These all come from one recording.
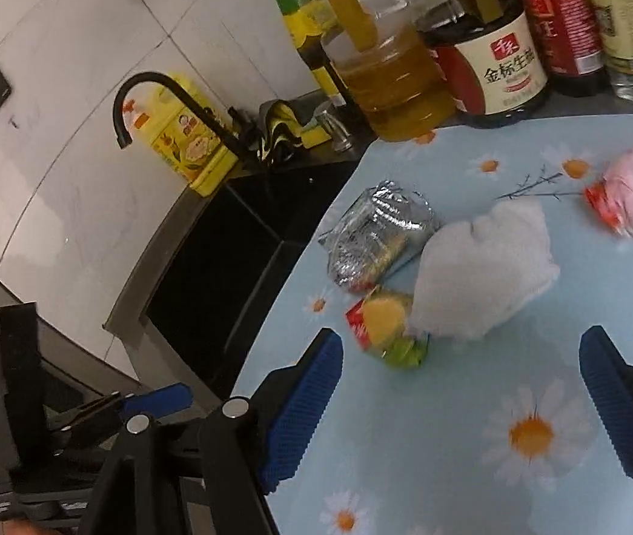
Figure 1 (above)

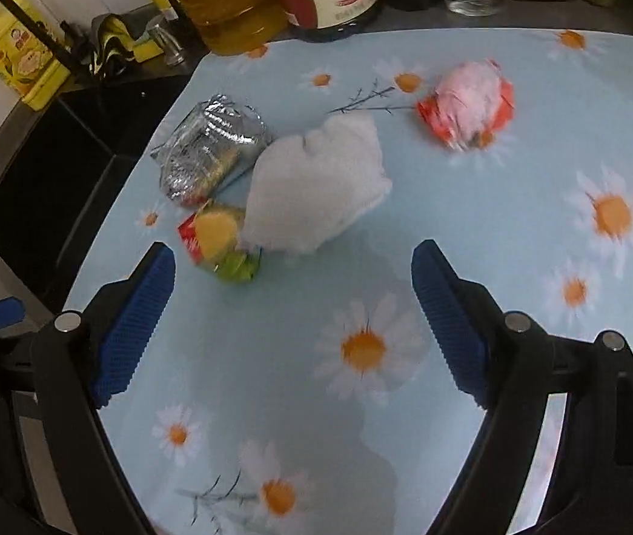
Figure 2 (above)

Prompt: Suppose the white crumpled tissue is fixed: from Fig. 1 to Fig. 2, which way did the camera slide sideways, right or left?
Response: right

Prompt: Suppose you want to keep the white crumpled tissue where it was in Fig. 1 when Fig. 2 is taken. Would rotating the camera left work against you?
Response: no

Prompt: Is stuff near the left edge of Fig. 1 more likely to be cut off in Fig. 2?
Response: yes

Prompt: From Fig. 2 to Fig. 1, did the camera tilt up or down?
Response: up

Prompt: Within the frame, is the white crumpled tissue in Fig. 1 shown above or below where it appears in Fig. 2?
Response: below

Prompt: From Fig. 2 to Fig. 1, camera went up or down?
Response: up

